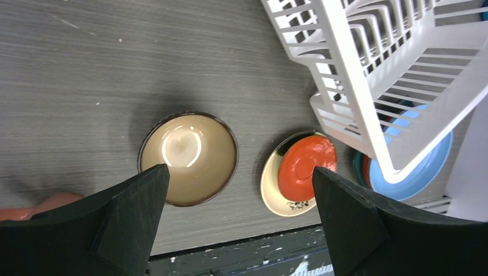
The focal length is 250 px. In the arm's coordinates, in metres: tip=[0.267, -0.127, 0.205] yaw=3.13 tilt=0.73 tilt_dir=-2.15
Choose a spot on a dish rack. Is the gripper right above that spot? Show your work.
Dish rack: at (436, 60)
Where the gripper would land: (181, 122)
Error right in the image ~ 0.406 m
Error up in the image ~ 0.073 m
Image right, in the arm's axes = (cos(yaw), sin(yaw)) = (cos(3.13), sin(3.13)) = (-1.000, 0.012)
Image up, in the arm's axes = (-sin(yaw), cos(yaw)) = (-0.012, -1.000)
Move = error right * image right + error up * image up = 0.406 * (-1.000, 0.012) + 0.073 * (-0.012, -1.000) = (-0.407, -0.068) m
New position = tip + move = (0.267, -0.127) + (-0.407, -0.068) = (-0.140, -0.195) m
Length of the move = sqrt((-0.407)**2 + (-0.068)**2) = 0.413 m
Lined up (within 0.02 m)? 0.413 >= 0.02, so no
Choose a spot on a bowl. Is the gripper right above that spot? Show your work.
Bowl: at (190, 143)
Where the gripper would land: (181, 122)
Error right in the image ~ 0.014 m
Error up in the image ~ -0.034 m
Image right, in the arm's axes = (cos(yaw), sin(yaw)) = (cos(3.13), sin(3.13)) = (-1.000, 0.012)
Image up, in the arm's axes = (-sin(yaw), cos(yaw)) = (-0.012, -1.000)
Move = error right * image right + error up * image up = 0.014 * (-1.000, 0.012) + (-0.034) * (-0.012, -1.000) = (-0.014, 0.034) m
New position = tip + move = (0.267, -0.127) + (-0.014, 0.034) = (0.253, -0.093) m
Length of the move = sqrt((-0.014)**2 + 0.034**2) = 0.037 m
Lined up (within 0.02 m)? 0.037 >= 0.02, so no
